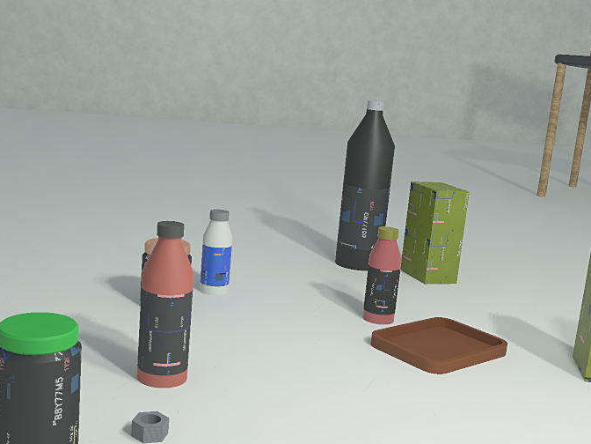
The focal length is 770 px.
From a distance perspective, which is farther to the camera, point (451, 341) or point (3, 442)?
point (451, 341)

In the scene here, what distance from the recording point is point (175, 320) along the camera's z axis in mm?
849

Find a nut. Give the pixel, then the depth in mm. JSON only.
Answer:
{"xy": [149, 426], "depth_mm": 735}

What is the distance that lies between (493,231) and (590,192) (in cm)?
103.1

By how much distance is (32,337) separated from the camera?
61.5 centimetres

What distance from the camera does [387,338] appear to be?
1.083 meters

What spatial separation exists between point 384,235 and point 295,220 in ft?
2.352

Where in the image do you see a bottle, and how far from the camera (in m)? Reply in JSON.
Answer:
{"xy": [365, 188], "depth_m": 1.410}

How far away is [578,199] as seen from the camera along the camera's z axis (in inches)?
101.88

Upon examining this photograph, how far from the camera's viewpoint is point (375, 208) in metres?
1.420

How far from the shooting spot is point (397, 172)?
286.8cm

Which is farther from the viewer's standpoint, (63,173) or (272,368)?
(63,173)

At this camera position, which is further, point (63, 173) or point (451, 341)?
point (63, 173)

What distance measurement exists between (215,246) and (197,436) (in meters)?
0.467

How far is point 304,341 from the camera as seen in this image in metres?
1.050

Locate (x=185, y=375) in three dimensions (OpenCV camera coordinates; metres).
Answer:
(-0.127, 0.176, 0.879)

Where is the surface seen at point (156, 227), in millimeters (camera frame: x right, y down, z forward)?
(-298, 12, 1633)

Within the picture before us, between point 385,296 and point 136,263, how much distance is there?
0.463m

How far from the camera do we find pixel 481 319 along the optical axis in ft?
4.002

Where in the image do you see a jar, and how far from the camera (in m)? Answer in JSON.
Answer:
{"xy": [36, 380], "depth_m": 0.619}
